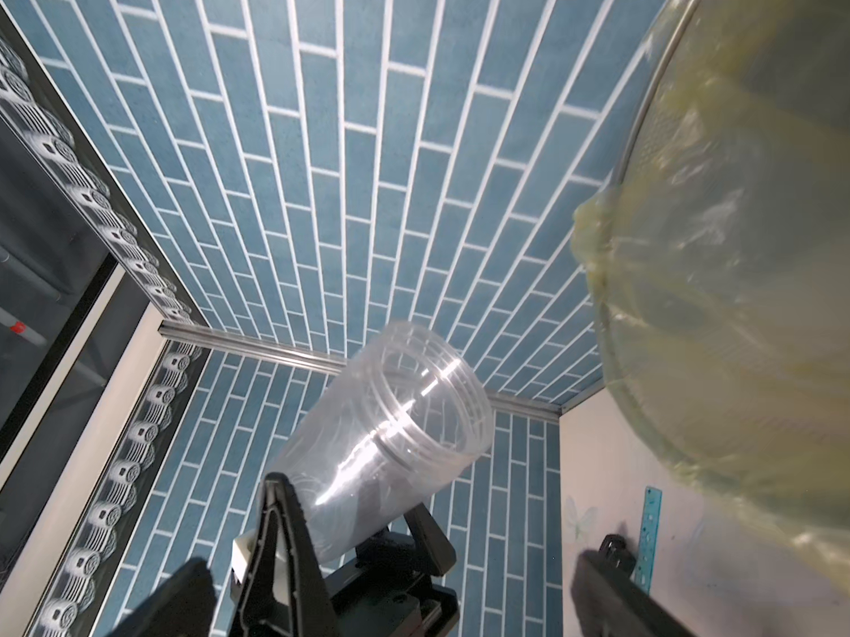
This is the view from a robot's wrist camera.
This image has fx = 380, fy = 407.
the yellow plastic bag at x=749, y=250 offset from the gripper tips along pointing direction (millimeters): 139
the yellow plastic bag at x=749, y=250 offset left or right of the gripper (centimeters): 19 right
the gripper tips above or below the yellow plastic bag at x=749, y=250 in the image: below
